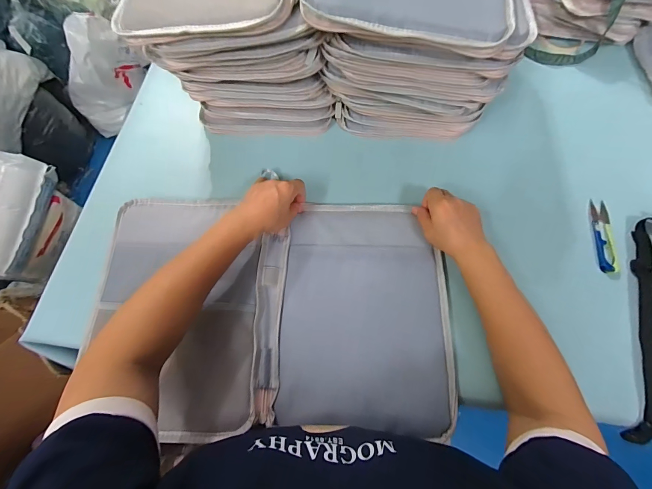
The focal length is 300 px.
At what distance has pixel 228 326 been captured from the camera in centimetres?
38.8

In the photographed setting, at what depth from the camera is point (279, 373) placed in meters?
0.370

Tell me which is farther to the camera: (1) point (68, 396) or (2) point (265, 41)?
(2) point (265, 41)

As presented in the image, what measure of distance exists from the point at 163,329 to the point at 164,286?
4.2cm

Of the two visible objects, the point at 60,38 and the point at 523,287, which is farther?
the point at 60,38

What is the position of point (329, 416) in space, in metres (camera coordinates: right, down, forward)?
(0.004, 0.200, 0.351)

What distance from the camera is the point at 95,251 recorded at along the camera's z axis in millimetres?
482

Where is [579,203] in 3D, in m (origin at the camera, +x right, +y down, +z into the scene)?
(0.395, -0.064, 0.470)

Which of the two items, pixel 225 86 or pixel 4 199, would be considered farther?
pixel 4 199

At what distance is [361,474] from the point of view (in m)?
0.278

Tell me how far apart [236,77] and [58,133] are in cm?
109.4

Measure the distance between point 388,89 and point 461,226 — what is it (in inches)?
8.45

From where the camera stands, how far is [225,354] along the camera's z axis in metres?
0.376

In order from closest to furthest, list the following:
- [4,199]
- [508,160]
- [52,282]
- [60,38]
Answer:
1. [52,282]
2. [508,160]
3. [4,199]
4. [60,38]

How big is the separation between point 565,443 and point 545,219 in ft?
1.047

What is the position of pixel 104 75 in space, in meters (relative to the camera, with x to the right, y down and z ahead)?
(-0.858, -0.652, 1.170)

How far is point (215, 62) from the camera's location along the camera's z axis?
0.399 meters

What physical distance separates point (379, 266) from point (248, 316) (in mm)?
187

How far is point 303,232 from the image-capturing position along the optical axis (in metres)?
0.442

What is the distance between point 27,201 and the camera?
90.1cm

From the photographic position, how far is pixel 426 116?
474mm

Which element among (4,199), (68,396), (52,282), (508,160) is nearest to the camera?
(68,396)

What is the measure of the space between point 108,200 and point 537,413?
2.107ft
